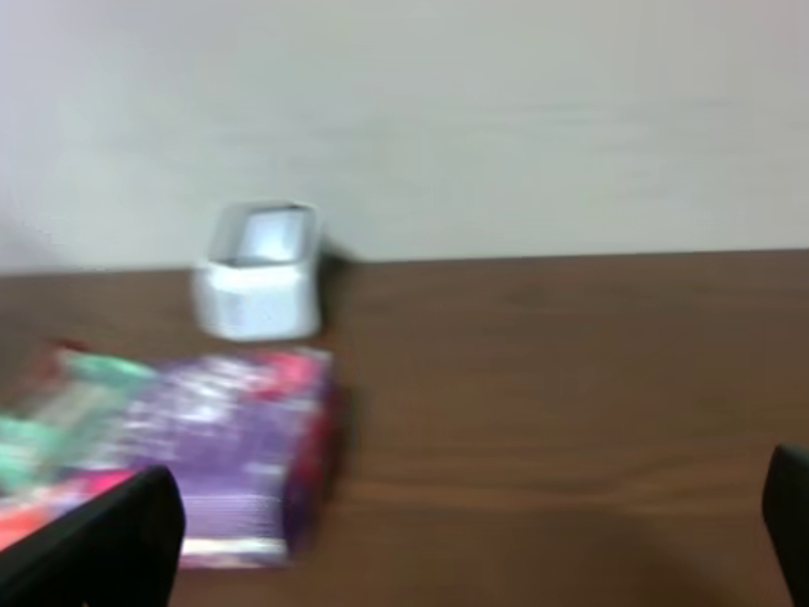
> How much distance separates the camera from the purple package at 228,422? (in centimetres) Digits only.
31
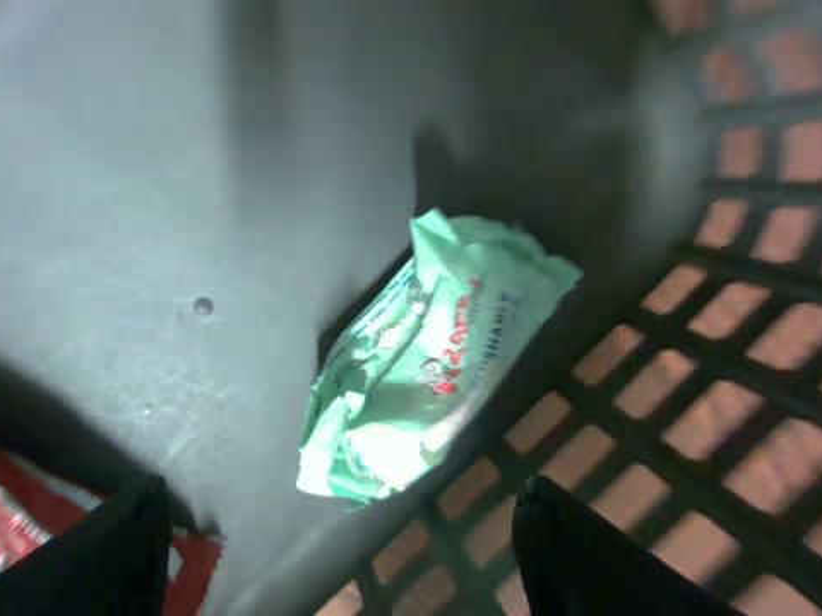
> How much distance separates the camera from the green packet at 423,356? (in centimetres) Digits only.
18
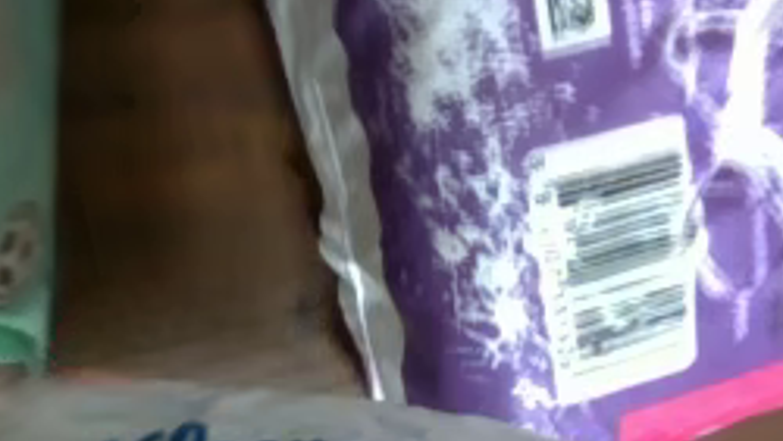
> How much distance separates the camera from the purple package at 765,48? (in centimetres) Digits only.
11
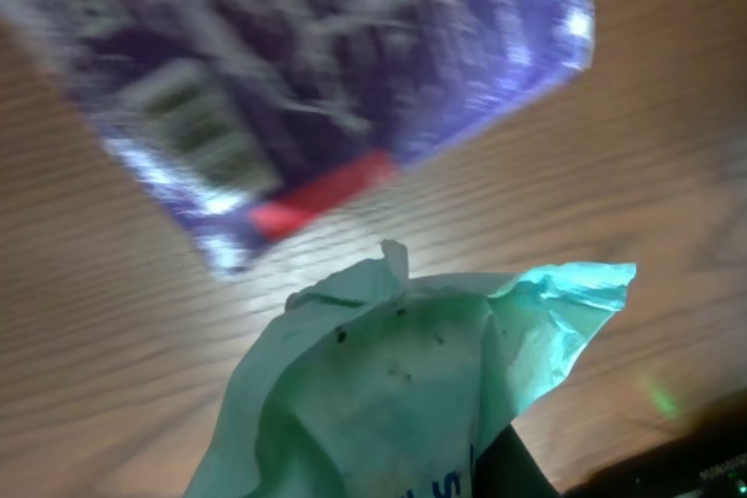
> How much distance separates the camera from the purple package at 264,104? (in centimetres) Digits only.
15
